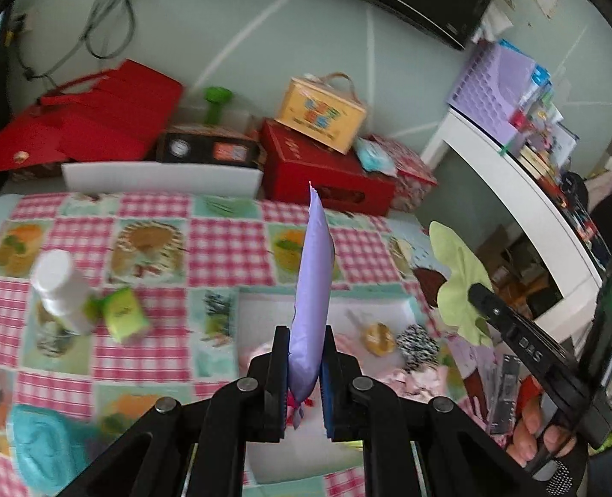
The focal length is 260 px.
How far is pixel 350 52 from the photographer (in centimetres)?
57.4

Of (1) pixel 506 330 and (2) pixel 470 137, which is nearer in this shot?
(1) pixel 506 330

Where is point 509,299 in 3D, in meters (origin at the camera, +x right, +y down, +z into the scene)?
(1.285, 0.290, 1.272)

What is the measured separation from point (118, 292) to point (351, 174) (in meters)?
0.533

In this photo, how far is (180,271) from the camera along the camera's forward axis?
32.5 cm

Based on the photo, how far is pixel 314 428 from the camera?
9.81 inches

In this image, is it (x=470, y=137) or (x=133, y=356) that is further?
(x=470, y=137)

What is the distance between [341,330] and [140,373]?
0.269 m

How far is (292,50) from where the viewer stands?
0.549m

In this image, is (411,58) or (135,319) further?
(411,58)

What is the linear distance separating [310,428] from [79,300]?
289 millimetres

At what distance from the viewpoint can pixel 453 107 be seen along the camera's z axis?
2.266 ft

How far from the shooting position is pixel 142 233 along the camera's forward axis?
0.336m

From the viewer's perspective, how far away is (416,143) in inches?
33.76

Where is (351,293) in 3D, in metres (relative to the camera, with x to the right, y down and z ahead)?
(0.066, 0.064, 0.374)

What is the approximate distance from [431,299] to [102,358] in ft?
1.795

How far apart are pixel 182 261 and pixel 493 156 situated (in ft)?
2.579

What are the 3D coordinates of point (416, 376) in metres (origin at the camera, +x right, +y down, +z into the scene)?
(0.146, 0.164, 0.290)

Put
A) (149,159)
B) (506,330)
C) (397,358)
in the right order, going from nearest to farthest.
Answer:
(506,330) → (397,358) → (149,159)

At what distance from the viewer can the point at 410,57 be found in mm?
595

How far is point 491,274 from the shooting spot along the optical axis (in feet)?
4.690

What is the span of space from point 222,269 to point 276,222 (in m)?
0.137

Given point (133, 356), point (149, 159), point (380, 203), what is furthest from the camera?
point (380, 203)
